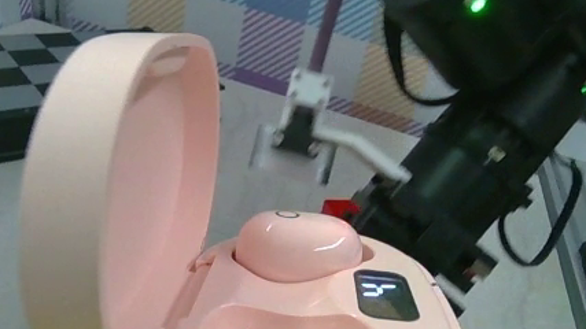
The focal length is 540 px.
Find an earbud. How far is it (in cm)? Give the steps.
Pixel: (286, 247)
Endpoints: (236, 246), (361, 246)
Size in pixels = 361 − 236 = 125 px
True size ≈ 2.1 cm
Depth = focal length × true size / size in pixels = 540 × 2.1 / 125 = 9.1 cm
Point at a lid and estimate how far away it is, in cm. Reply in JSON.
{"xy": [81, 196], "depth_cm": 5.6}
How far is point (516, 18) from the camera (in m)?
0.23
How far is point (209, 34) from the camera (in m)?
0.77
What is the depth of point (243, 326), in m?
0.07
